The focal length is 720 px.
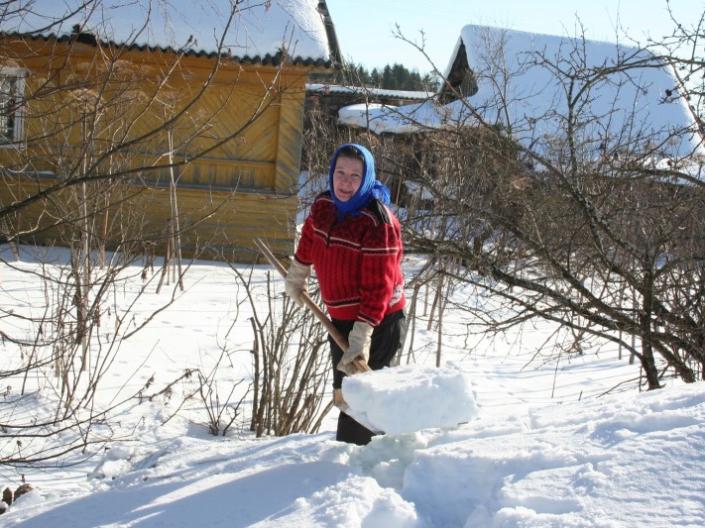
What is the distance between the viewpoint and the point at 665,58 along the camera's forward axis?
177 inches

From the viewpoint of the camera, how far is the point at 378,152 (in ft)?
18.1

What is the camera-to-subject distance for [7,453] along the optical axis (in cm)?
448

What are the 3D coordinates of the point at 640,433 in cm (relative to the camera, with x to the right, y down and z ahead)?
(93, 55, 235)

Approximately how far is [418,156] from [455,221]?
9204mm

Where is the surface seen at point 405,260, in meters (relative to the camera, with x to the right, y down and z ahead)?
(0.49, -0.04, 6.76)

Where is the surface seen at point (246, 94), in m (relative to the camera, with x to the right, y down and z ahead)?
(-1.58, -2.53, 10.75)

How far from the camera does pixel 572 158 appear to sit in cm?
471

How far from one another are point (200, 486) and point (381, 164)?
4.35 m

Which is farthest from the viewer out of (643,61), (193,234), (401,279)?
(193,234)

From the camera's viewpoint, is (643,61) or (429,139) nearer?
(643,61)

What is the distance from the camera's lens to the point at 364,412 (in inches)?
111

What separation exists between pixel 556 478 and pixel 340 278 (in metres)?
1.42

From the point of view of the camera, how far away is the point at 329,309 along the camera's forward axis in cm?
336

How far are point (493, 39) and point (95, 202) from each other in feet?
15.5

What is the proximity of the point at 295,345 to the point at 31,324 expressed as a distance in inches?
98.9

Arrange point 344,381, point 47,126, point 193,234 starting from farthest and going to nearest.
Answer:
point 193,234 > point 47,126 > point 344,381

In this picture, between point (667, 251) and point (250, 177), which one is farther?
point (250, 177)

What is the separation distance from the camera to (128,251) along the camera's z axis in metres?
4.92

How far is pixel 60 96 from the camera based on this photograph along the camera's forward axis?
437 cm

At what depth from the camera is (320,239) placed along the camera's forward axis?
11.0 ft

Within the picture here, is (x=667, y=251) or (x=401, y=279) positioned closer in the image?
(x=401, y=279)

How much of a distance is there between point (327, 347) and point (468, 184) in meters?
1.75
